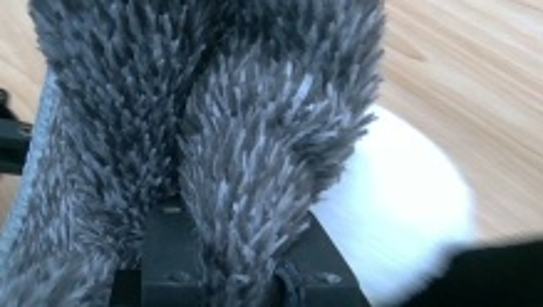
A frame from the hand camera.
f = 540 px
What's the camera's distance to the point at (x=18, y=30)? (in cm)
Answer:
Approximately 34.7 cm
how far away is the point at (x=350, y=117) from the camera in this shot
(in cm)
Answer:
Approximately 9.6 cm
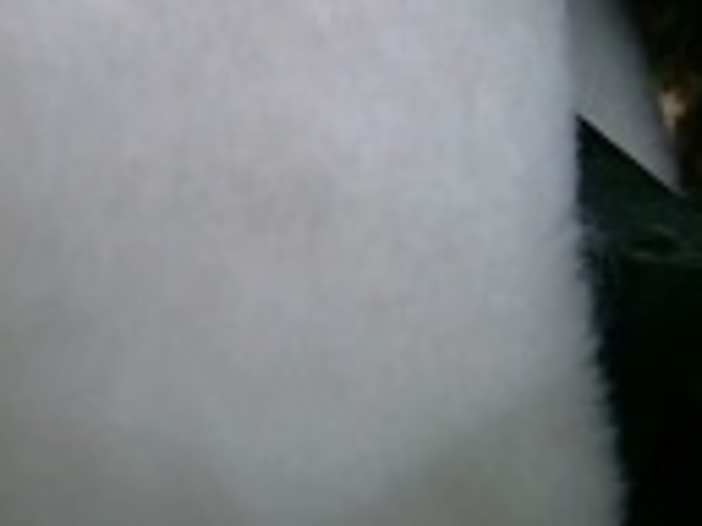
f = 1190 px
What's the camera's distance to the point at (x=468, y=139)? (in cm)
Answer:
Approximately 8.1 cm
how far away is the point at (x=501, y=260) from the camera in this shot
(in cm)
Answer:
Approximately 8.1 cm
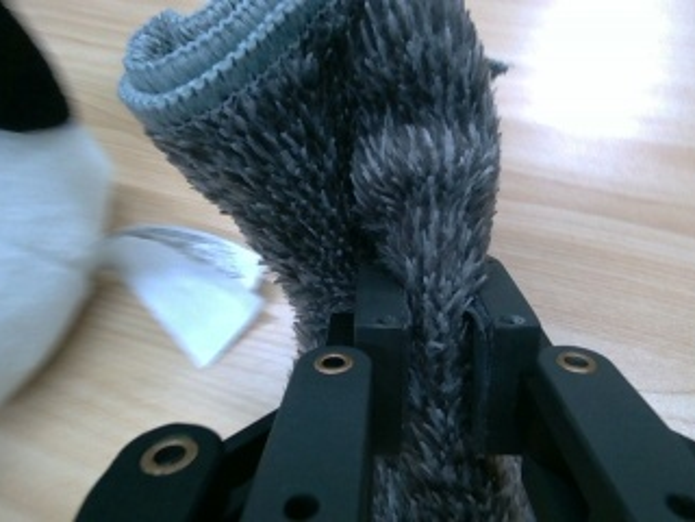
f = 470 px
What's the camera's distance to the point at (x=7, y=255)? (in cm)
Answer:
Approximately 16.5 cm
how far away is the point at (x=461, y=135) from the camera in this shot
(in cm)
Answer:
Approximately 8.2 cm
